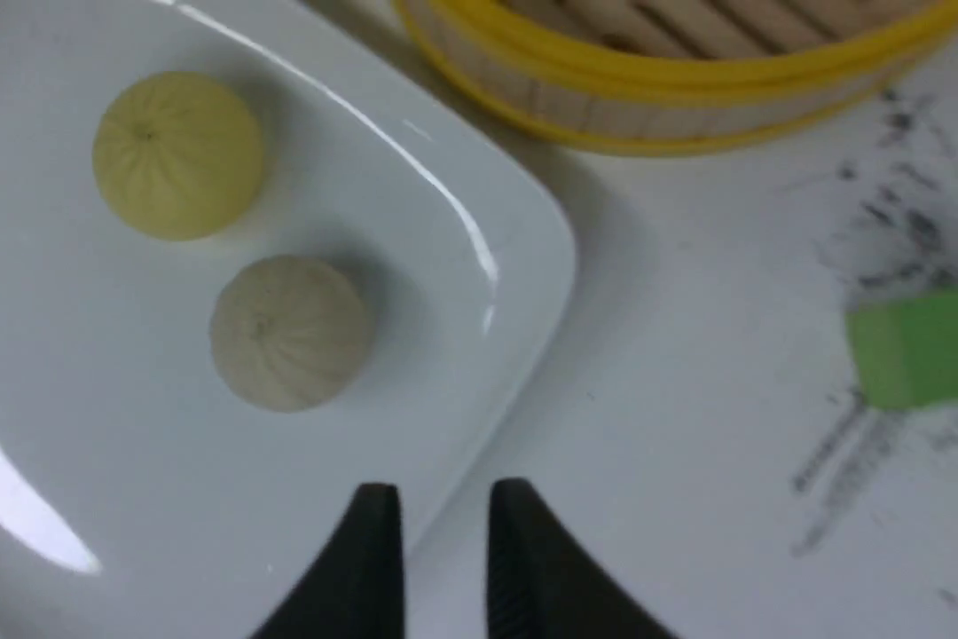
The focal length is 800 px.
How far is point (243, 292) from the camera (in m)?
0.245
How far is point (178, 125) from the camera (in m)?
0.242
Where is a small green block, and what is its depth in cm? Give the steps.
Pixel: (905, 349)
Opposite edges: (899, 299), (921, 406)
Size in pixels = √((921 - 899)² + (406 - 299)²) = 109 px
Real size ≈ 3.0 cm
Depth = focal length · real size / size in pixels = 800 · 3.0 / 109 = 22.0 cm
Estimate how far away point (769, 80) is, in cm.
19.7
